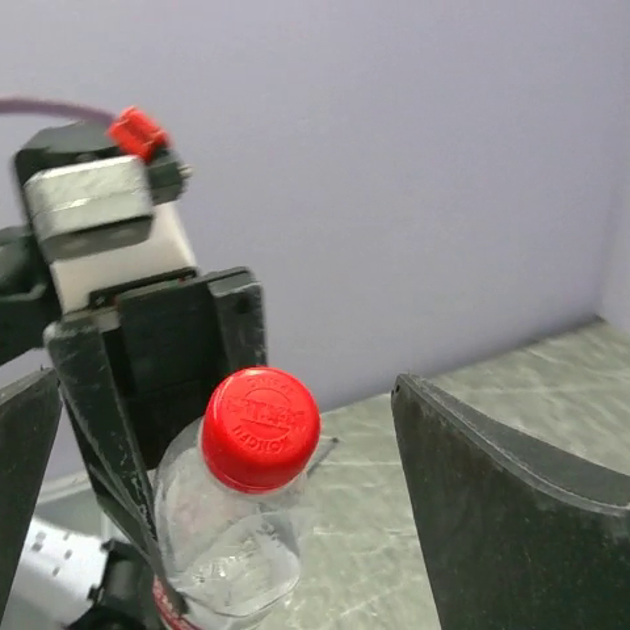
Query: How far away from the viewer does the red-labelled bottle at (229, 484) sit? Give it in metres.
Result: approx. 0.160 metres
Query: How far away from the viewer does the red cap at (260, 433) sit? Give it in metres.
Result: approx. 0.152 metres
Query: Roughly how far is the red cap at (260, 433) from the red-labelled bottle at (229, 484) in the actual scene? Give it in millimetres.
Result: approx. 20 millimetres
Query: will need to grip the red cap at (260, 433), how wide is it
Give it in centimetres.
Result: approx. 3.2 centimetres
